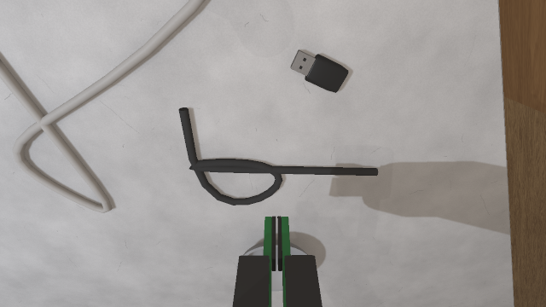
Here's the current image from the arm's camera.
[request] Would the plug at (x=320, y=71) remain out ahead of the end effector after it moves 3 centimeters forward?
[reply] Yes
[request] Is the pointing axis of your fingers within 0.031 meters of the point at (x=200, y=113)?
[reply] No
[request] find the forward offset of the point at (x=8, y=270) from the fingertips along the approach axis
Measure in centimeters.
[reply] Around 5.7 centimeters forward.
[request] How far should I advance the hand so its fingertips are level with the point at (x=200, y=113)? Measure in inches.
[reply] 2.7 inches ahead.
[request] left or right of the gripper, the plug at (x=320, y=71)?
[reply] Pretty sure it's right.
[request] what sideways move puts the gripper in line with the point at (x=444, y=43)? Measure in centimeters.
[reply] I'd say 10.6 centimeters right.
